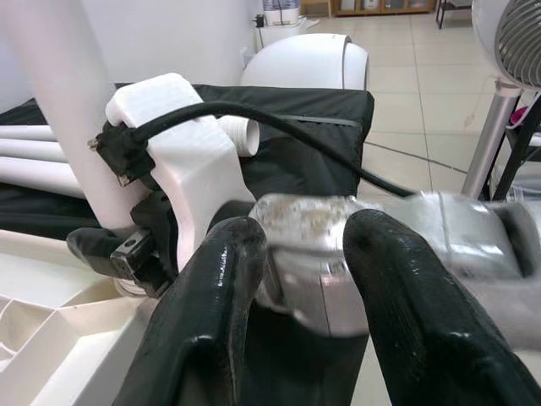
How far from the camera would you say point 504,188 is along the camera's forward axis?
2.783 ft

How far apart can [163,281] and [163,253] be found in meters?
0.017

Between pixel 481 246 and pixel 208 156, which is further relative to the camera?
pixel 208 156

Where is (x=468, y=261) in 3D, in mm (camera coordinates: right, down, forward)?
(69, 21, 120)

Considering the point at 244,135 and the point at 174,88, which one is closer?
the point at 174,88

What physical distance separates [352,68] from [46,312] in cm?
91.5

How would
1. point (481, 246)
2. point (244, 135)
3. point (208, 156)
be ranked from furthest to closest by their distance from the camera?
point (244, 135) > point (208, 156) > point (481, 246)

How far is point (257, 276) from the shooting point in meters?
0.093

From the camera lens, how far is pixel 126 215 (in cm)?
18.8

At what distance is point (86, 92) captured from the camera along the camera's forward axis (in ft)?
0.521

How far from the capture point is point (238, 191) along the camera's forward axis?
195mm

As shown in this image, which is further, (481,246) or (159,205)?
(159,205)

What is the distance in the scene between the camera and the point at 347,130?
16.28 inches

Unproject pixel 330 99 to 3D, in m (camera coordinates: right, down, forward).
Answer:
(0.079, -0.142, 0.477)

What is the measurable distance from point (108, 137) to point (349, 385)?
21.6 centimetres

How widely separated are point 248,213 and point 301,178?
0.602 feet

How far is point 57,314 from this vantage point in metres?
0.212

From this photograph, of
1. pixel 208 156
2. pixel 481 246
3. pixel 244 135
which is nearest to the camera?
pixel 481 246

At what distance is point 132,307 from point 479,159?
0.730m

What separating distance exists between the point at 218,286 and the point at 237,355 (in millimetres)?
14

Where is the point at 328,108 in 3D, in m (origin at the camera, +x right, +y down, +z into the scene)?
(0.074, -0.125, 0.460)

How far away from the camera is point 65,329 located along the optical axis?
0.214m

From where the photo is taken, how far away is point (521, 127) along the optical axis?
0.788 m
